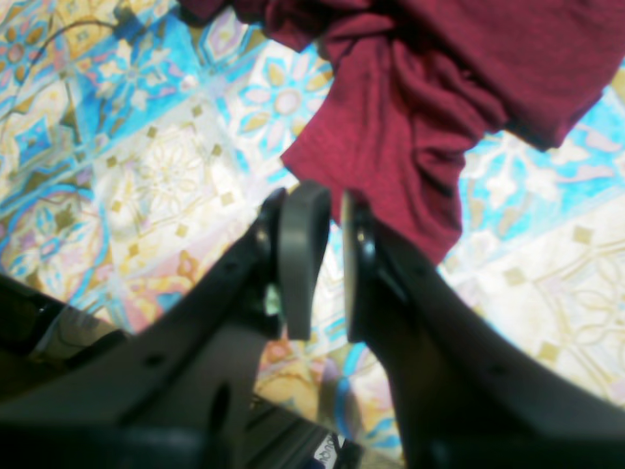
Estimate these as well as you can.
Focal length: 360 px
Tell me the distance from the viewpoint to point (116, 259). 21.9 cm
How much distance separates the camera from point (435, 122)? 18.2 cm
If I'm looking through this camera, how far away is point (96, 61)? 26.4 cm
Work out how far point (27, 141) is from the camera's viewpoint. 26.4 cm
Distance of point (435, 122) relative to point (372, 178)? 4.3 cm
